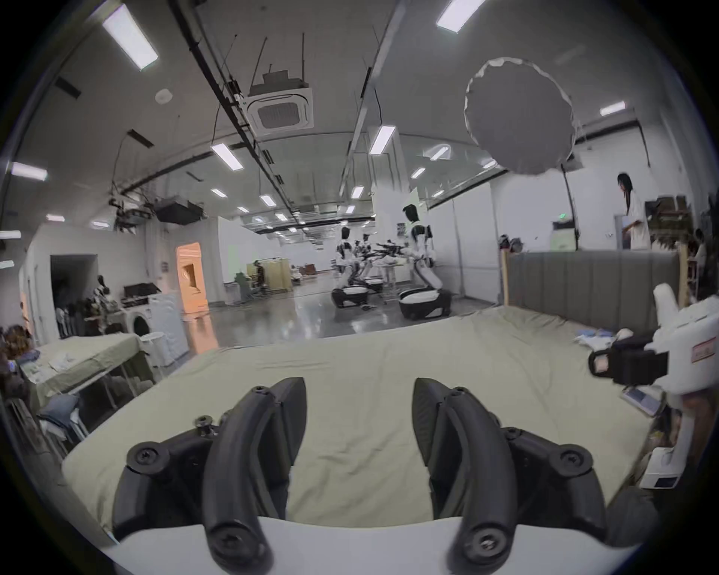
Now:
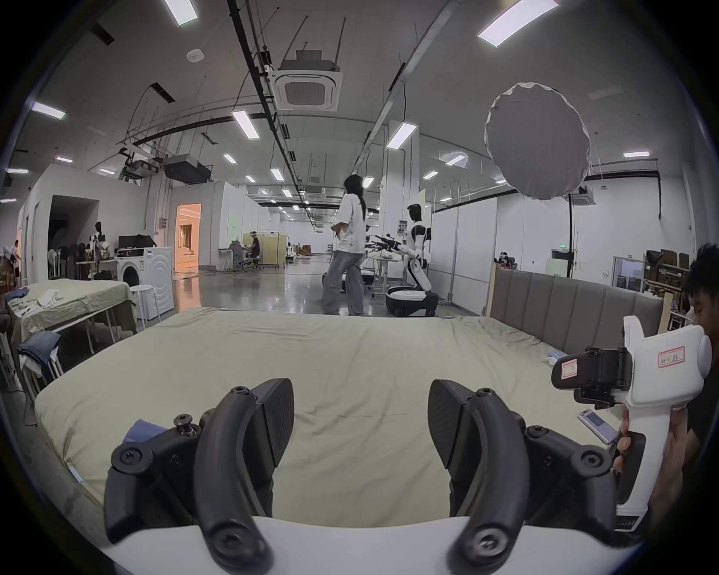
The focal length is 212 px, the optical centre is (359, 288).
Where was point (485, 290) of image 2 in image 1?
[497, 277]
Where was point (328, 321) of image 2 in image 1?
[343, 342]
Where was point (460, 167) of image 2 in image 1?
[445, 160]
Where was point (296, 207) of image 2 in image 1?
[292, 229]
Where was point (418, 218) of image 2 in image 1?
[415, 218]
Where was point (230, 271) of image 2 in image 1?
[240, 304]
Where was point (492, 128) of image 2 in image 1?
[472, 113]
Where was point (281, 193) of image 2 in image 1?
[275, 218]
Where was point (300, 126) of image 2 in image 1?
[281, 149]
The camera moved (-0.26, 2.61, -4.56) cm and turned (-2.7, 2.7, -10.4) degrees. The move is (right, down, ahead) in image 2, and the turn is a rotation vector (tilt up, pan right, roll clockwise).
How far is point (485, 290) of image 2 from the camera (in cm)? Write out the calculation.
In image 1: (497, 277)
Lens distortion: too large to triangulate
Depth ~ 275.7 cm
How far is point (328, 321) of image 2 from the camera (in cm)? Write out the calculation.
In image 1: (343, 342)
Lens distortion: small
Without the rotation = (343, 342) rotated by (2.7, -2.7, 10.4) degrees = (325, 327)
Parallax in y = 327 - 321 = 6 px, too small to triangulate
Depth ~ 105.8 cm
